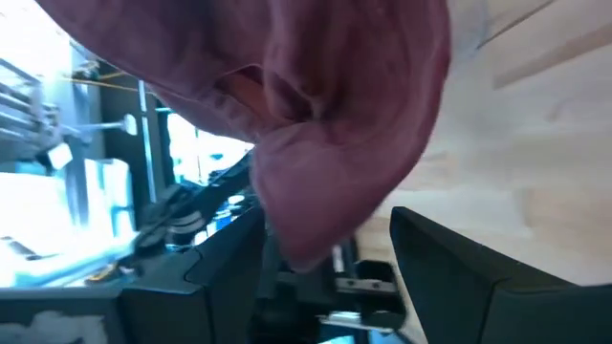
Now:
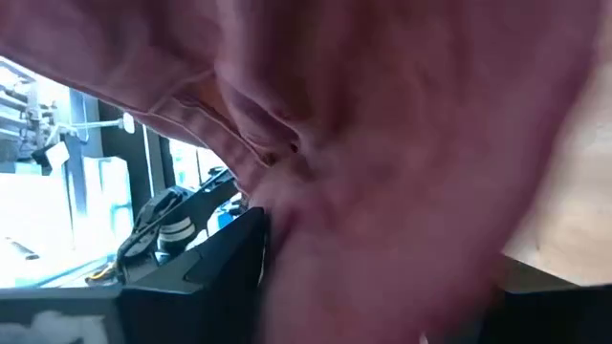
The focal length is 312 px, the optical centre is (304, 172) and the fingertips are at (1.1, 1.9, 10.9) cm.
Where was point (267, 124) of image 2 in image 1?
[290, 101]
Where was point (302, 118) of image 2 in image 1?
[318, 94]
